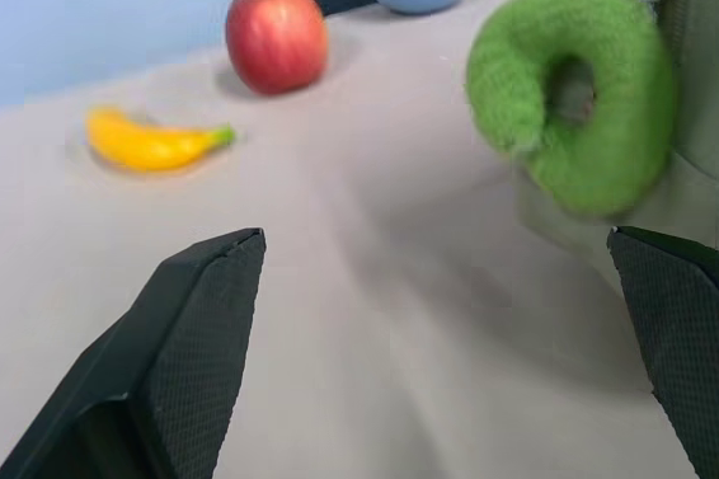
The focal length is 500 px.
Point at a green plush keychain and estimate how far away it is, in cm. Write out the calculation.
Pixel: (597, 164)
Edge pixels: (495, 11), (666, 159)
Apparent span = √((666 − 495)² + (159 − 11)²) = 226 px
Physical span ≈ 6.0 cm
Distance = focal length × physical span ÷ apparent span = 500 × 6.0 ÷ 226 = 13.3 cm
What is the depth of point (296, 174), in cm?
32.6
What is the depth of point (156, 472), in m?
0.060
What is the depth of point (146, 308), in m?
0.068
